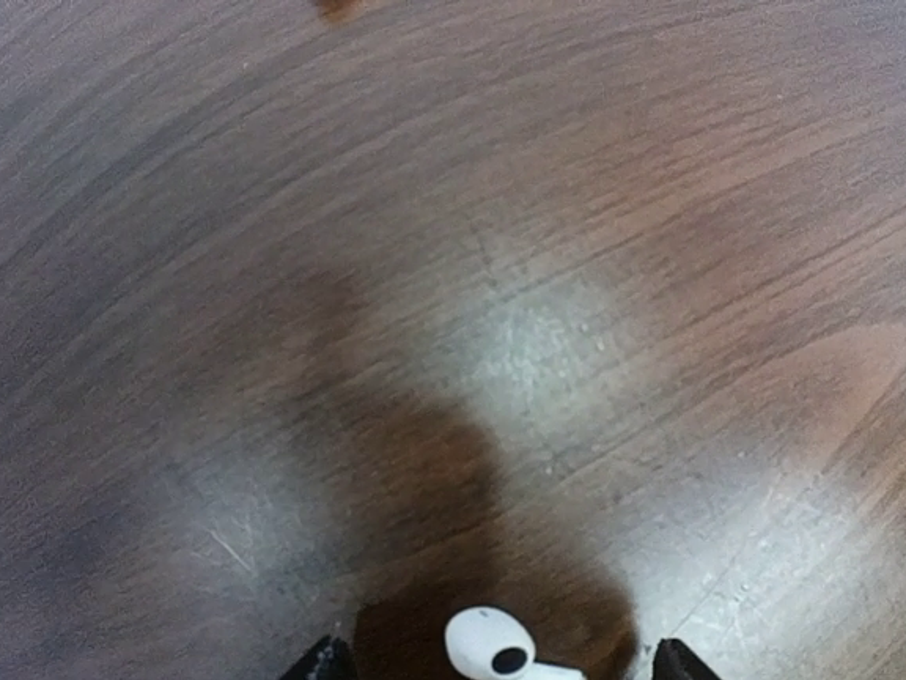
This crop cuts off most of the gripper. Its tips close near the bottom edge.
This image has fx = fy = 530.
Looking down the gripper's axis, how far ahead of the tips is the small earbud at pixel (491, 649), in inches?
It's 0.3 in.
